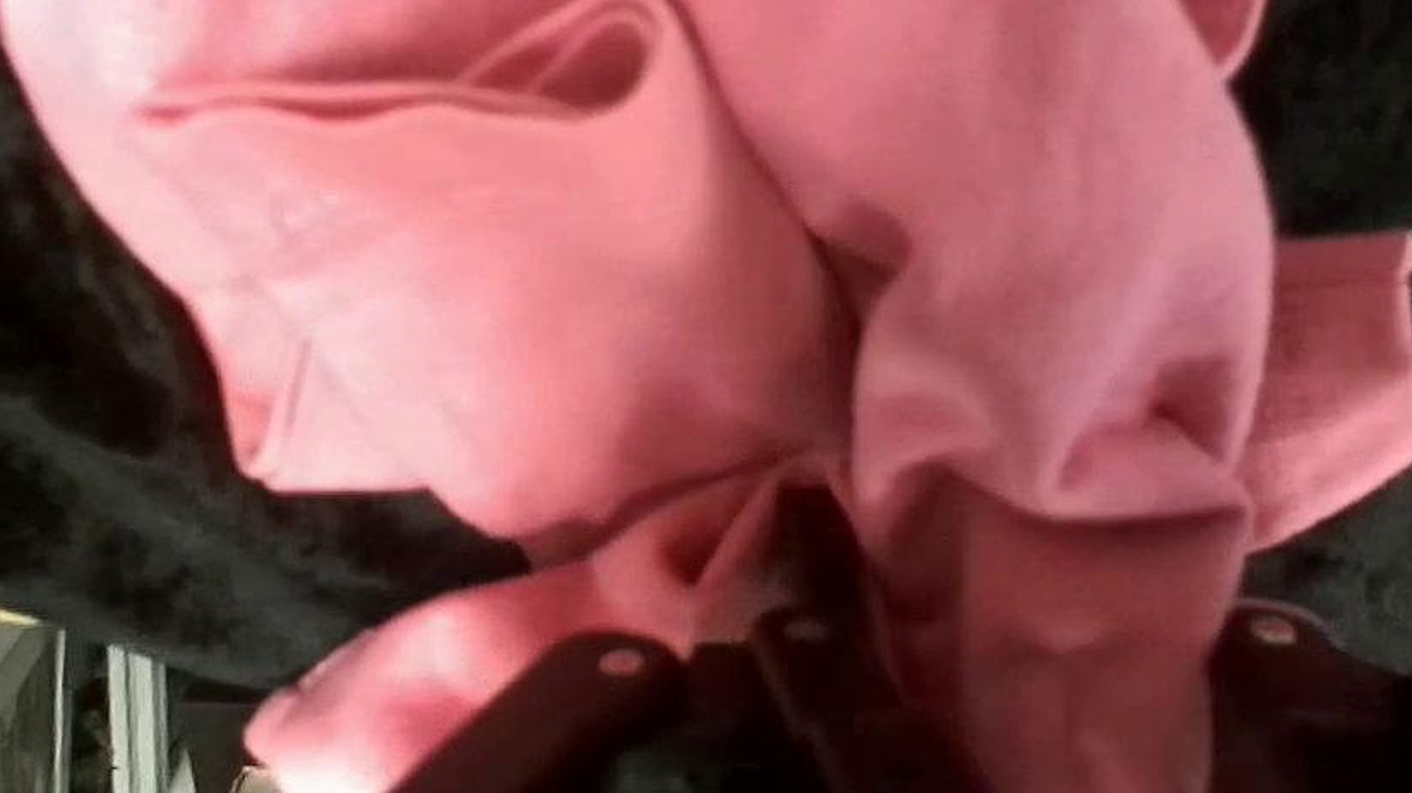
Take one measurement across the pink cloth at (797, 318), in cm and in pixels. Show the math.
Physical size: about 14.5 cm
Edge pixels: (196, 318), (1407, 318)
Size in the image = 1407 - 196 = 1211 px
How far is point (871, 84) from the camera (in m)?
0.12
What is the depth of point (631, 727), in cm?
11.1
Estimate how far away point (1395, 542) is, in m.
0.19
